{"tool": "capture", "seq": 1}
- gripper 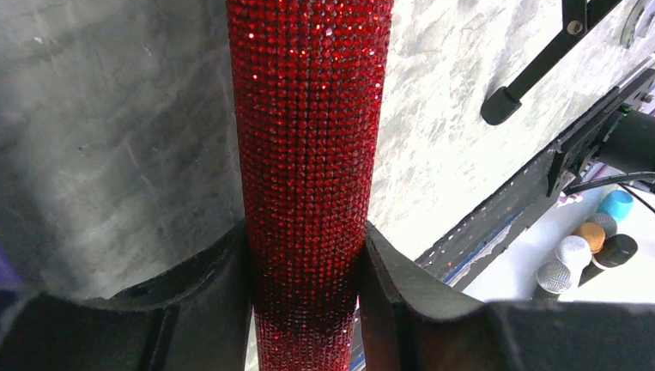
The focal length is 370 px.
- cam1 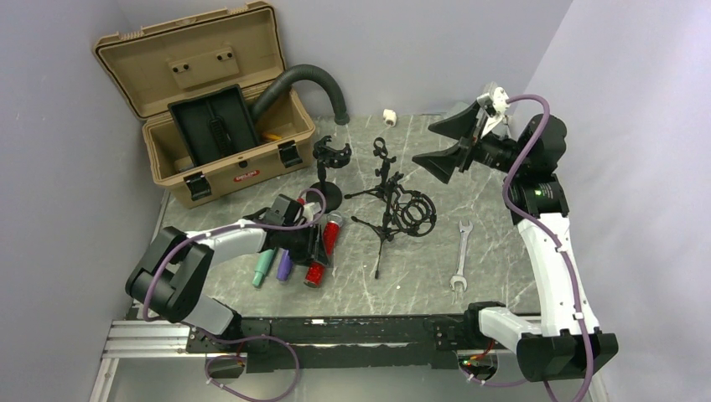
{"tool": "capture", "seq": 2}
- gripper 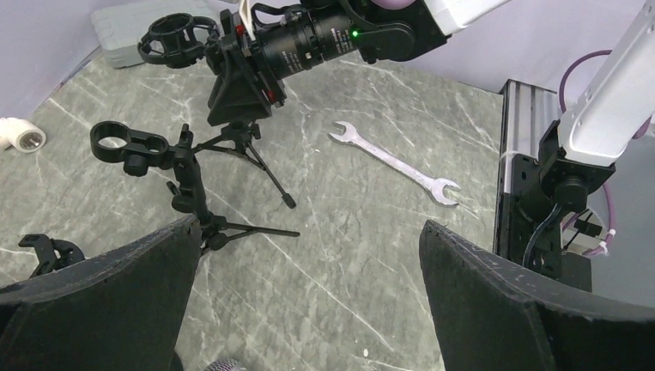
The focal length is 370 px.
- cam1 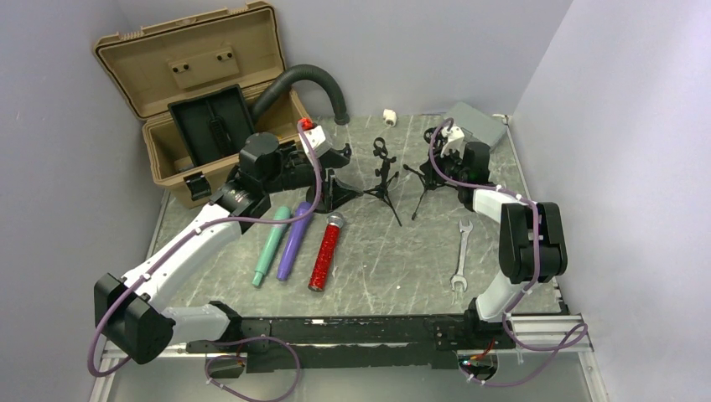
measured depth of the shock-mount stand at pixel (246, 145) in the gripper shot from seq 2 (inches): 21.5
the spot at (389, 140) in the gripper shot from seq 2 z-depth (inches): 23.6
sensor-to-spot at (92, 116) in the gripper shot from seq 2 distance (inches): 22.2
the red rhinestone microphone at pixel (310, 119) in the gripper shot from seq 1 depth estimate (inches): 3.3
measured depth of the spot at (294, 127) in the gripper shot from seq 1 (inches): 3.3
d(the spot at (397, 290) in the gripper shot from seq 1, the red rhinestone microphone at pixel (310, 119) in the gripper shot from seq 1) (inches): 1.6
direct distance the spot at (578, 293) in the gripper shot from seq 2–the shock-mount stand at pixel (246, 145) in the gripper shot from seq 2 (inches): 19.9
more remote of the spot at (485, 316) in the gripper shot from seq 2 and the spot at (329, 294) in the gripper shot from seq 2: spot at (329, 294) in the gripper shot from seq 2
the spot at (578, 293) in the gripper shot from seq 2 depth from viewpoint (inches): 3.1
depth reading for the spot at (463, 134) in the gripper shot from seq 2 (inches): 24.6
